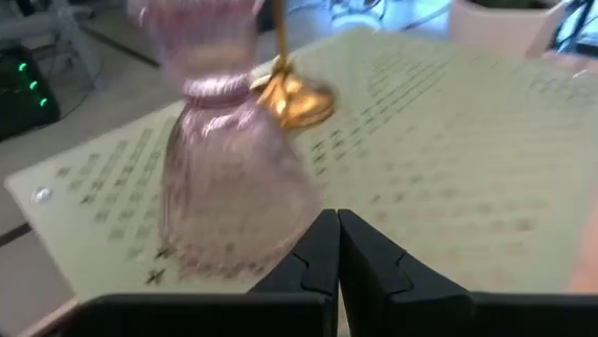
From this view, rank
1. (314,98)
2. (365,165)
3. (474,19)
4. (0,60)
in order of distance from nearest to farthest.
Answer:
(365,165) → (314,98) → (474,19) → (0,60)

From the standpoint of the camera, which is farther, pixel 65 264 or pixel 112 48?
pixel 112 48

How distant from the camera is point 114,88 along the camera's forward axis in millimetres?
2801

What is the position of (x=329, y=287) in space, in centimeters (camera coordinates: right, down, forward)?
(0.6, 2.1, 6.0)

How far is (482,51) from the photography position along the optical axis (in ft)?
0.938

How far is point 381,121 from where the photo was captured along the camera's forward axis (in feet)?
0.710

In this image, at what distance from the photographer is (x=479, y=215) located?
0.152m

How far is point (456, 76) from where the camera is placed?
0.837 ft

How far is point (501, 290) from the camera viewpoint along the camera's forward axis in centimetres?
12.3

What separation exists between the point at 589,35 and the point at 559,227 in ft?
10.206

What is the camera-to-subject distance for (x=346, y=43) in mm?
325

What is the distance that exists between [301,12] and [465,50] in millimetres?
4061

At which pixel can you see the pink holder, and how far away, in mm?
(222, 176), 138 mm

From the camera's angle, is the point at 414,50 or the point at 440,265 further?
the point at 414,50

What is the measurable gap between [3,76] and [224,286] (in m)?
2.785

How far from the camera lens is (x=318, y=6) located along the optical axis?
4.027 m

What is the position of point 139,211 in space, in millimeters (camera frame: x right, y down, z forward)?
(-79, 22, 170)

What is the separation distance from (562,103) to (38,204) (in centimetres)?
31.9
